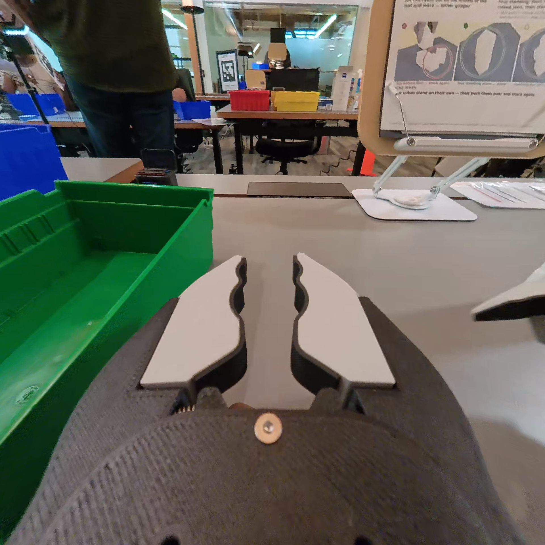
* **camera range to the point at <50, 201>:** 28.7 cm
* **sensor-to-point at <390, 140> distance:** 37.3 cm
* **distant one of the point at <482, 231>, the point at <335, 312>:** the point at <482, 231>
